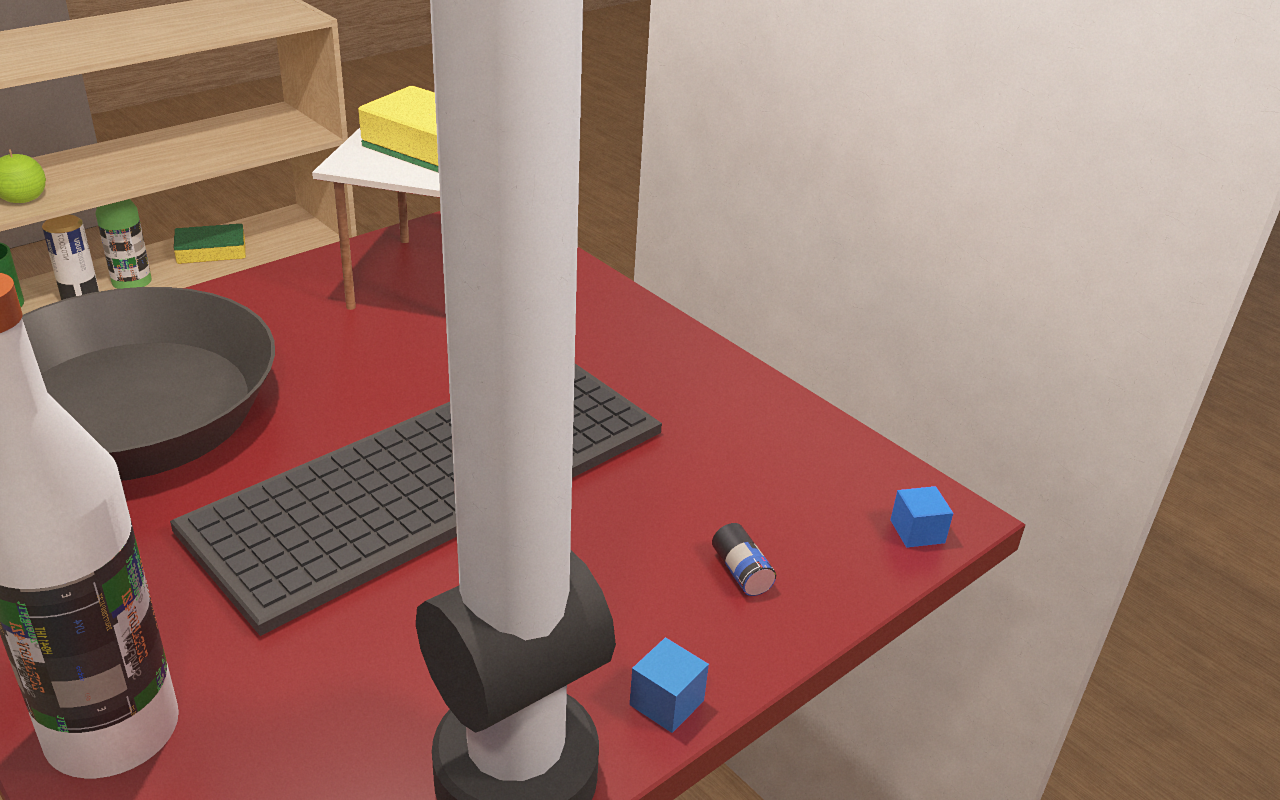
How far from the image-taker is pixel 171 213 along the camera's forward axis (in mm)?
3205

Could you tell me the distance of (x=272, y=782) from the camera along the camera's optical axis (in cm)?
68.0

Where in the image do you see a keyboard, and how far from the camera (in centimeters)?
(366, 508), 85.4 centimeters

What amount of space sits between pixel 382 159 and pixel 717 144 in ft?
1.490

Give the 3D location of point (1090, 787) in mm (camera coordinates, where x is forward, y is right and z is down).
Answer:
(1829, 699, 601)

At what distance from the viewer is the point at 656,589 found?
82.7 centimetres

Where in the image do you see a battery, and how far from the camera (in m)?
(743, 559), 0.822 m

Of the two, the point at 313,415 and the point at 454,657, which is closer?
the point at 454,657

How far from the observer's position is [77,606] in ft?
1.985

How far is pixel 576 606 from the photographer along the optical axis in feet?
1.980

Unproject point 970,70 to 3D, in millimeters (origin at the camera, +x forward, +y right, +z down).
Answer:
(1072, 300, -299)

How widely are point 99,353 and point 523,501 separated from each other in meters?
0.641

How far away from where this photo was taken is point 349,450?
90.7 cm

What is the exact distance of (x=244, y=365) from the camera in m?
1.004

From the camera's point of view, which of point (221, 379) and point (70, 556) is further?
point (221, 379)

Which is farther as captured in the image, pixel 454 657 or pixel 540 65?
pixel 454 657

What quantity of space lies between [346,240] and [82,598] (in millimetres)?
523

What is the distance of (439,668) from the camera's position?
61.6cm

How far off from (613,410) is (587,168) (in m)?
2.724
